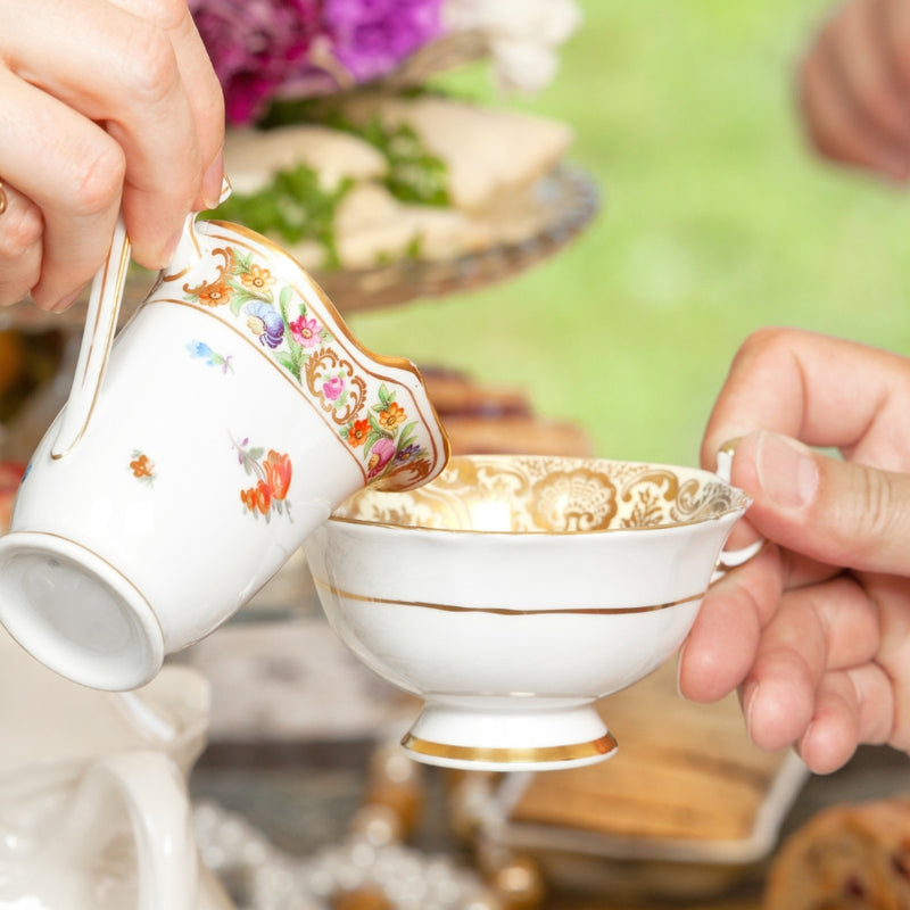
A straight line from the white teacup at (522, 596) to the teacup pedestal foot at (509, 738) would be 4.3 cm long.
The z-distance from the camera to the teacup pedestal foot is 46.0 cm.
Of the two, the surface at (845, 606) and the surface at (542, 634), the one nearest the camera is the surface at (542, 634).
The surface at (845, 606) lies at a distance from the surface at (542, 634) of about 16.9 cm.
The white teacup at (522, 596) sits 43.2 cm from the camera.
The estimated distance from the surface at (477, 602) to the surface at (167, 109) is 12.0 cm.
